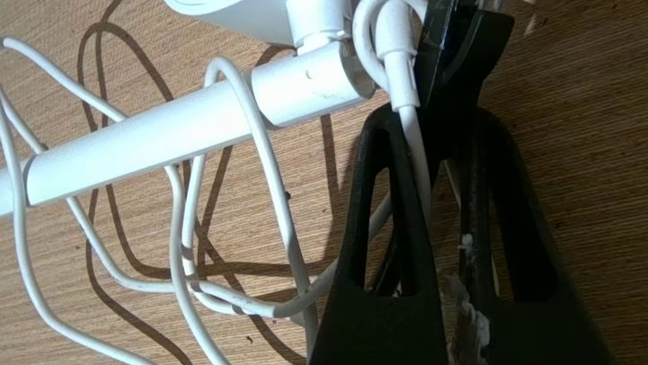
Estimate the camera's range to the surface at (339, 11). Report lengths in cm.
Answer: Roughly 12.1cm.
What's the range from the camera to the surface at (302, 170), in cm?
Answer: 17.0cm or so.
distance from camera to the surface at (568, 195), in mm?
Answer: Roughly 122mm.
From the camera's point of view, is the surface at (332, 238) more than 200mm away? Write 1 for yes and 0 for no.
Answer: 0
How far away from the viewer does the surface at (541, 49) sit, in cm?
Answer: The surface at (541, 49) sits about 12.6cm away.
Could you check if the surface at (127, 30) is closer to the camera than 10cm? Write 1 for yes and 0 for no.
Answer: 0
